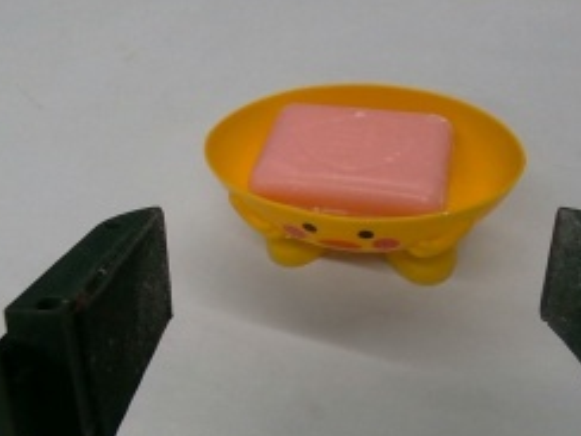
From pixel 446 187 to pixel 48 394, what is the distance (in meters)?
0.156

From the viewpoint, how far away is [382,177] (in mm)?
194

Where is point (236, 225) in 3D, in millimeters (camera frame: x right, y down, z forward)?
(-27, 4, 263)

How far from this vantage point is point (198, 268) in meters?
0.251

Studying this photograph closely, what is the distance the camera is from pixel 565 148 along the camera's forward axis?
25.9 centimetres

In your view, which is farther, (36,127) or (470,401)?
(36,127)

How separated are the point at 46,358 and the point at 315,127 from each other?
6.41 inches

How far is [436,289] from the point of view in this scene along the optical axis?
0.730ft

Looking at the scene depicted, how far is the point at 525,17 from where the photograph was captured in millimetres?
334

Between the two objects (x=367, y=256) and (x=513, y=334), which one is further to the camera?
(x=367, y=256)

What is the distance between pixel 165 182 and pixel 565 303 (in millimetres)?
235

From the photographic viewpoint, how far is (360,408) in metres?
0.196

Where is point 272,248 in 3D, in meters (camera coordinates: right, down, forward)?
(-0.008, 0.014, 0.241)

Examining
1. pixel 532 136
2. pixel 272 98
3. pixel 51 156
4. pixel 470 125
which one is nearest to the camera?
pixel 470 125

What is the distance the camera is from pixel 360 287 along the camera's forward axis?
0.752 feet

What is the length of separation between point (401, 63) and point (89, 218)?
0.208 meters

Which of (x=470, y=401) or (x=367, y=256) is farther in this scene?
(x=367, y=256)

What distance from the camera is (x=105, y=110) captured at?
342mm

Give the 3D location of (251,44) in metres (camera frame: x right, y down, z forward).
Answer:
(-0.027, -0.122, 0.365)

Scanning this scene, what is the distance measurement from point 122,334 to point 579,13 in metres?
0.361

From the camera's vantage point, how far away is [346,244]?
0.197 m

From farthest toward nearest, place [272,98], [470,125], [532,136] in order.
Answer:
1. [532,136]
2. [272,98]
3. [470,125]

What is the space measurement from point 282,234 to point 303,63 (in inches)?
6.65
